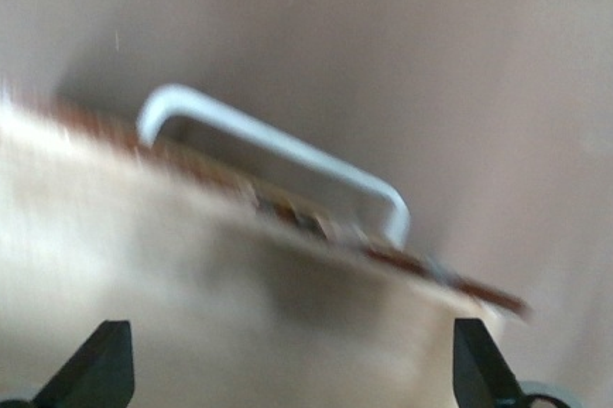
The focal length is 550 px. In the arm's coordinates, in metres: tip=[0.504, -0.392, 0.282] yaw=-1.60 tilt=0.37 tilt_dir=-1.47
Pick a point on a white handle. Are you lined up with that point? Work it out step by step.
White handle: pixel (168, 102)
Spot straight below the gripper: (201, 223)
Gap right in the picture ≈ -0.009 m
Gap up in the picture ≈ 0.079 m
Picture right, in the arm's axes = (cos(yaw), sin(yaw)) = (cos(-1.60), sin(-1.60)) = (-0.029, -1.000)
Picture up, in the arm's axes = (-sin(yaw), cos(yaw)) = (1.000, -0.029)
Move = gap right × picture right + gap up × picture up = -0.009 × (-0.029, -1.000) + 0.079 × (1.000, -0.029) = (0.079, 0.007) m
New position = tip + move = (0.504, -0.392) + (0.079, 0.007) = (0.583, -0.385) m
Length of the move = √(0.079² + 0.007²) = 0.079 m
Lined up (within 0.02 m)? 0.079 ≥ 0.02, so no
